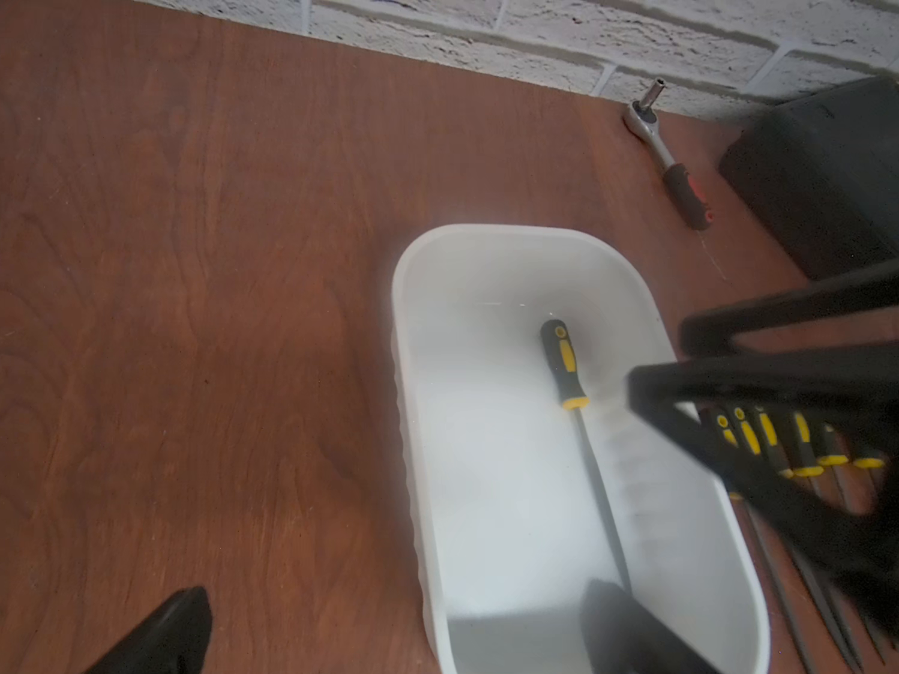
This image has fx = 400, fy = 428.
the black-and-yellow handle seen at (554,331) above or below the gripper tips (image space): above
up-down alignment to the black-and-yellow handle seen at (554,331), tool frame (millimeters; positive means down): 25
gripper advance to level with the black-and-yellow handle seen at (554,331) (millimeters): 210
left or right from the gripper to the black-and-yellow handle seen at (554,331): right
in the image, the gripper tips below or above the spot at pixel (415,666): above
